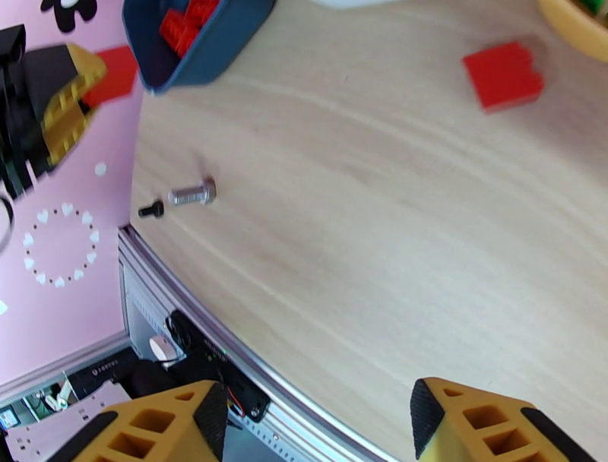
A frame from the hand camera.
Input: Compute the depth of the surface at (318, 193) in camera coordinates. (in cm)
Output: 25.3 centimetres or so.
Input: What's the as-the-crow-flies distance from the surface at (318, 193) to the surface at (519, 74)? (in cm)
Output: approx 17.4 centimetres
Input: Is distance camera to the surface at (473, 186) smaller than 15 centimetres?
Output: no
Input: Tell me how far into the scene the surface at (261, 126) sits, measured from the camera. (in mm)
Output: Maybe 269 millimetres.
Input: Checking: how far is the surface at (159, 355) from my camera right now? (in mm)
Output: Its depth is about 475 millimetres.
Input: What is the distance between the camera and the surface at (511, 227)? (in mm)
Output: 176 millimetres from the camera.
